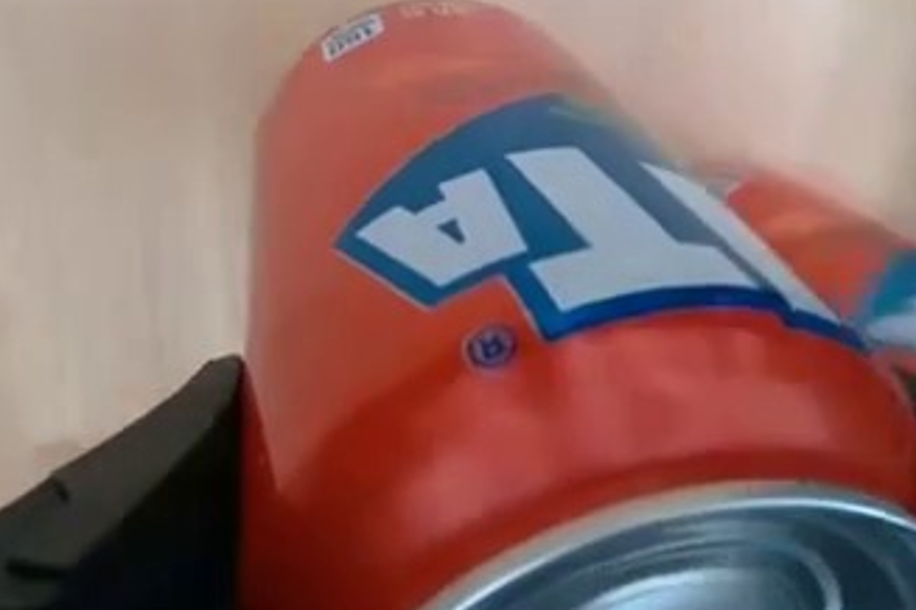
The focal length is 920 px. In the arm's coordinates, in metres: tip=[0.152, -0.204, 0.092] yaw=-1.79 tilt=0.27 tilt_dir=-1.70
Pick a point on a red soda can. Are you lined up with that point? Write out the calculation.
Red soda can: at (598, 558)
Where the gripper would land: (556, 416)
Error right in the picture ≈ -0.011 m (measured parallel to the ground, though from here the point appears right of the landing spot)
Error up in the picture ≈ 0.009 m (measured parallel to the ground, though from here the point appears below the landing spot)
Picture right, in the arm's axes = (cos(yaw), sin(yaw)) = (cos(-1.79), sin(-1.79)) = (-0.217, -0.976)
Picture up, in the arm's axes = (-sin(yaw), cos(yaw)) = (0.976, -0.217)
Move = error right * picture right + error up * picture up = -0.011 * (-0.217, -0.976) + 0.009 * (0.976, -0.217) = (0.011, 0.009) m
New position = tip + move = (0.152, -0.204) + (0.011, 0.009) = (0.163, -0.195) m
Distance to move = sqrt(0.011^2 + 0.009^2) = 0.014 m
Lined up (within 0.02 m)? 0.014 < 0.02, so yes
